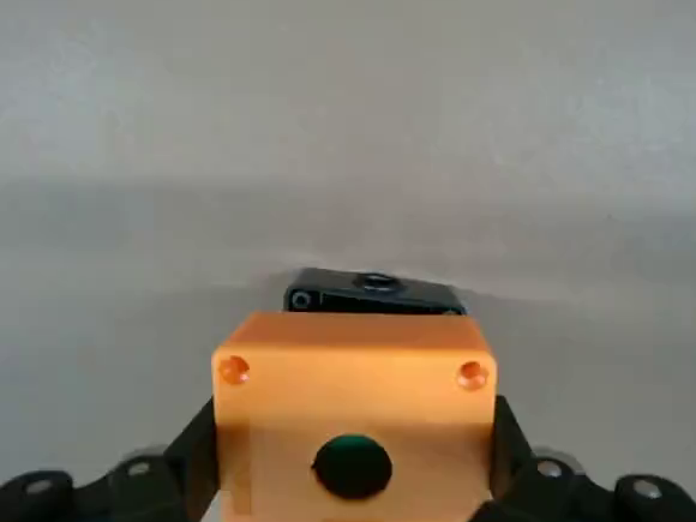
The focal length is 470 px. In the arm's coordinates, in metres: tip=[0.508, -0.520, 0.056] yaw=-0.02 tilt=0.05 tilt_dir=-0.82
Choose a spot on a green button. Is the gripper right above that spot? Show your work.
Green button: at (351, 467)
Spot straight below the gripper: (361, 407)
Error right in the image ≈ -0.002 m
Error up in the image ≈ -0.004 m
Image right, in the arm's axes = (cos(yaw), sin(yaw)) = (cos(-0.02), sin(-0.02)) = (1.000, -0.020)
Image up, in the arm's axes = (-sin(yaw), cos(yaw)) = (0.020, 1.000)
Move = error right × image right + error up × image up = -0.002 × (1.000, -0.020) + (-0.004) × (0.020, 1.000) = (-0.002, -0.004) m
Target = tip + move = (0.508, -0.520) + (-0.002, -0.004) = (0.506, -0.524) m
Length of the move = √((-0.002)² + (-0.004)²) = 0.004 m
Lined up (within 0.02 m)? 0.004 < 0.02, so yes
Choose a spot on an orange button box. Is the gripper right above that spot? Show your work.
Orange button box: at (354, 400)
Spot straight below the gripper: (361, 407)
Error right in the image ≈ 0.000 m
Error up in the image ≈ 0.017 m
Image right, in the arm's axes = (cos(yaw), sin(yaw)) = (cos(-0.02), sin(-0.02)) = (1.000, -0.020)
Image up, in the arm's axes = (-sin(yaw), cos(yaw)) = (0.020, 1.000)
Move = error right × image right + error up × image up = 0.000 × (1.000, -0.020) + 0.017 × (0.020, 1.000) = (0.000, 0.017) m
Target = tip + move = (0.508, -0.520) + (0.000, 0.017) = (0.508, -0.503) m
Length of the move = √(0.000² + 0.017²) = 0.017 m
Lined up (within 0.02 m)? 0.017 < 0.02, so yes
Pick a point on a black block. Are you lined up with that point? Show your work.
Black block: at (373, 292)
Spot straight below the gripper: (361, 407)
Error right in the image ≈ 0.004 m
Error up in the image ≈ 0.032 m
Image right, in the arm's axes = (cos(yaw), sin(yaw)) = (cos(-0.02), sin(-0.02)) = (1.000, -0.020)
Image up, in the arm's axes = (-sin(yaw), cos(yaw)) = (0.020, 1.000)
Move = error right × image right + error up × image up = 0.004 × (1.000, -0.020) + 0.032 × (0.020, 1.000) = (0.005, 0.032) m
Target = tip + move = (0.508, -0.520) + (0.005, 0.032) = (0.513, -0.488) m
Length of the move = √(0.005² + 0.032²) = 0.032 m
Lined up (within 0.02 m)? 0.032 ≥ 0.02, so no
